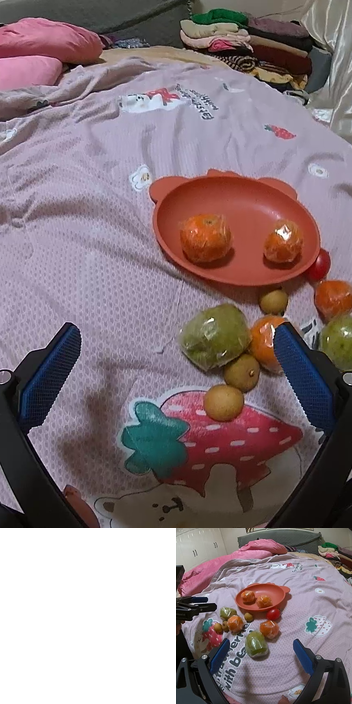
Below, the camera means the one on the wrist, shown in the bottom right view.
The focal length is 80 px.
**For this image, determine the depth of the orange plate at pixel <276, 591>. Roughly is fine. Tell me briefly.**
Around 0.25 m.

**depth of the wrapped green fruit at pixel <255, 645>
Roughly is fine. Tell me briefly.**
It's roughly 0.13 m from the lens.

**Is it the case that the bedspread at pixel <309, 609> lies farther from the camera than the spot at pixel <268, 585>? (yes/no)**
no

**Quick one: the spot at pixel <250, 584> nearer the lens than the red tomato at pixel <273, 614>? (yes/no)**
no

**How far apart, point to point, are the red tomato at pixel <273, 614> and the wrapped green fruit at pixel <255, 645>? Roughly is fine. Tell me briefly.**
Approximately 0.08 m.

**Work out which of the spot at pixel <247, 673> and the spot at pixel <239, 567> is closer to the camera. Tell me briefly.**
I'd say the spot at pixel <247, 673>.

